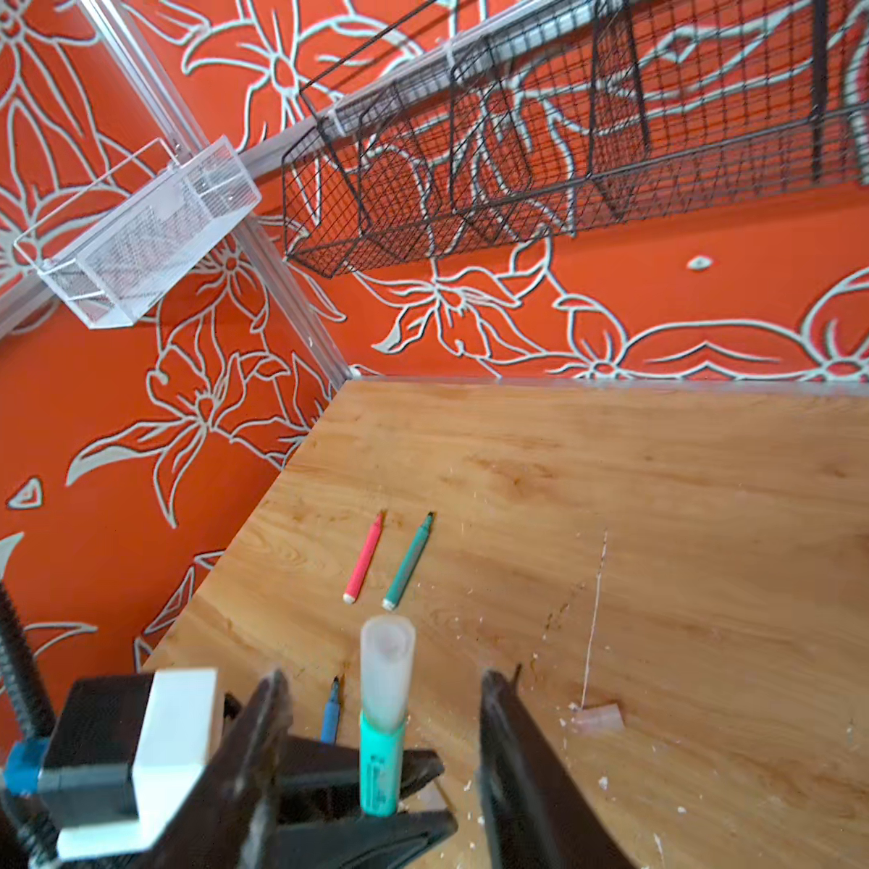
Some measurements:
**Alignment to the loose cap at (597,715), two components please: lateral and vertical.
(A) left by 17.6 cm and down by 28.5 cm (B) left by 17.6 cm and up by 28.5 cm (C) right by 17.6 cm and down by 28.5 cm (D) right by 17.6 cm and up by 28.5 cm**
C

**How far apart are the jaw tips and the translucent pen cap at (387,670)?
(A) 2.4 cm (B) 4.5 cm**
B

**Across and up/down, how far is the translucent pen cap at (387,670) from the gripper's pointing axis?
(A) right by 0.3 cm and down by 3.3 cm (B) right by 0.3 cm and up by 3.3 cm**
A

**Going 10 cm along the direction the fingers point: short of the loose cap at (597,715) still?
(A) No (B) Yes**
B

